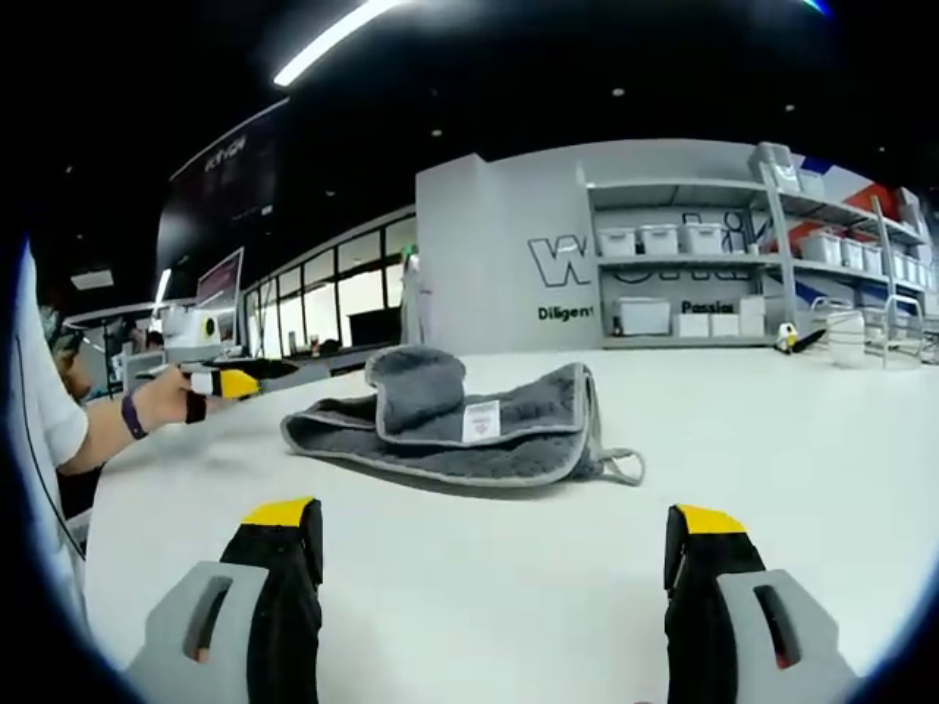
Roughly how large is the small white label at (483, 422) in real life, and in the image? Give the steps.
True size ≈ 3.1 cm
Edge pixels: (462, 422), (499, 422)
Size in the image = 499 - 462 = 37 px
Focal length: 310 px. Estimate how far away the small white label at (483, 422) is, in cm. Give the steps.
Distance from the camera = focal length * true size / size in the image = 310 * 3.1 / 37 = 26.0 cm
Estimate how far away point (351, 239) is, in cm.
404.3
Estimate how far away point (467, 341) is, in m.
2.900
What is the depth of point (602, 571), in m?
0.117
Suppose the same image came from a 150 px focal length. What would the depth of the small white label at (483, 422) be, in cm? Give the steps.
Distance from the camera = focal length * true size / size in the image = 150 * 3.1 / 37 = 12.6 cm
